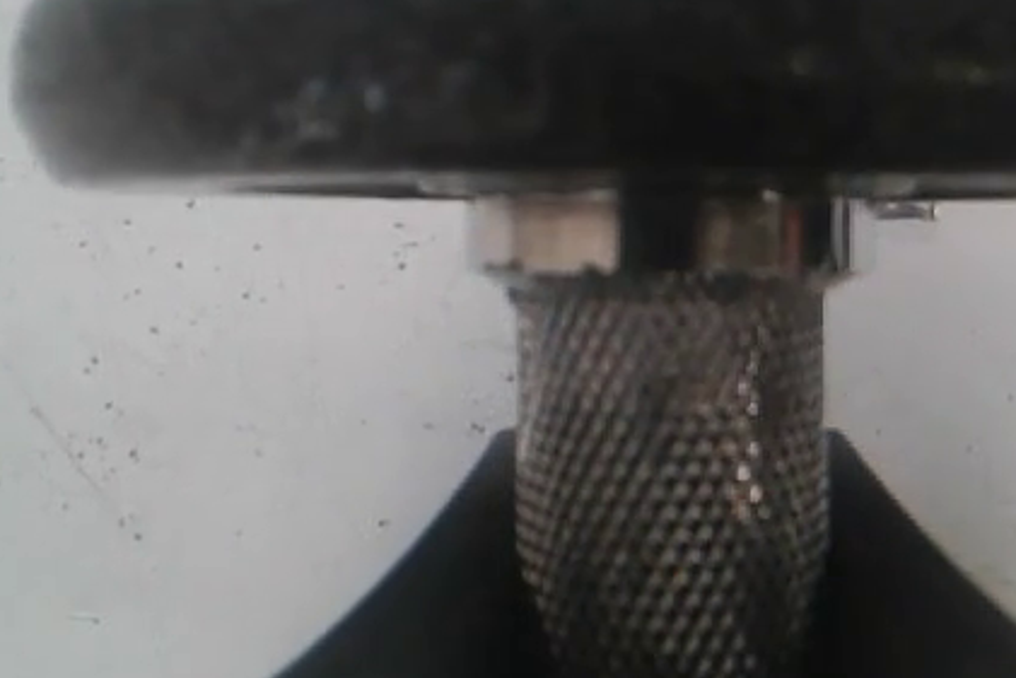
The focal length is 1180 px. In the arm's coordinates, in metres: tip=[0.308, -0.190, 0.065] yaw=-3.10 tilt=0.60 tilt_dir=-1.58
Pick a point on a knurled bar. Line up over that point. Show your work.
Knurled bar: pixel (667, 466)
Where the gripper would land: (666, 511)
Offset right in the picture ≈ -0.002 m
Offset up in the picture ≈ 0.004 m
Picture right, in the arm's axes = (cos(yaw), sin(yaw)) = (cos(-3.10), sin(-3.10)) = (-0.999, -0.042)
Picture up, in the arm's axes = (-sin(yaw), cos(yaw)) = (0.042, -0.999)
Move = offset right × picture right + offset up × picture up = -0.002 × (-0.999, -0.042) + 0.004 × (0.042, -0.999) = (0.002, -0.004) m
Goal = tip + move = (0.308, -0.190) + (0.002, -0.004) = (0.310, -0.194) m
Distance to move = √(0.002² + (-0.004)²) = 0.004 m
Lined up to begin with (within 0.02 m)? 0.004 < 0.02, so yes
